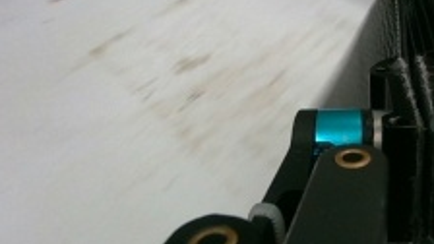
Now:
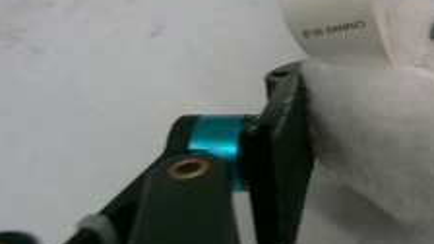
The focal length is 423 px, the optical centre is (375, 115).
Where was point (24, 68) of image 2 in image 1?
[263, 173]
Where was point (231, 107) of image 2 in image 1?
hidden
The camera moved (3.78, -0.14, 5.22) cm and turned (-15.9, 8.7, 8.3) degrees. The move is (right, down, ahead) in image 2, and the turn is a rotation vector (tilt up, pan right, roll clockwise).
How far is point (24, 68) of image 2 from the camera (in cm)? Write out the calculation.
Same point in image 1: (263, 173)
Lens distortion: small
Corrected for the turn = (263, 173) rotated by (15.9, -8.7, -8.3) degrees = (193, 76)
Disparity in x = 193 - 24 = 169 px
Pixels from centre = 193 - 375 = -182 px
Depth = (focal length * move right - pixels from centre * move ahead) / disparity = (423 * 3.78 - (-182) * 5.22) / 169 = (1598.94 - (-950.04)) / 169 = 2548.98 / 169 = 15.1 cm
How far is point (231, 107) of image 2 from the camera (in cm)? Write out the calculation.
Same point in image 1: hidden, so can't triangulate
Depth ~ 13.8 cm
